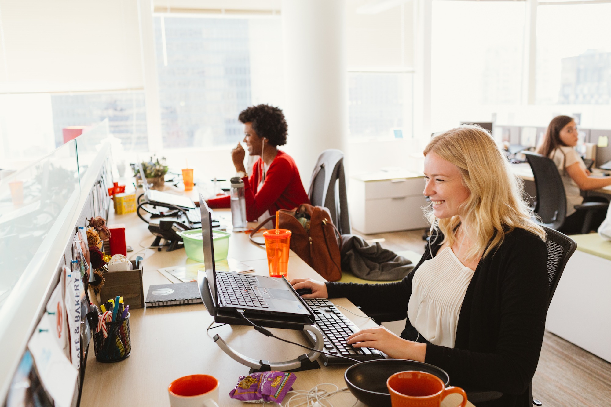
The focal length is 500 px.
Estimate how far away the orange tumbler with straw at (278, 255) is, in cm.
166.1
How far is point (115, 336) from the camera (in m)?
1.126
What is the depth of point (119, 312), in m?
1.137
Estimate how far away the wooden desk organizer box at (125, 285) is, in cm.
140.9
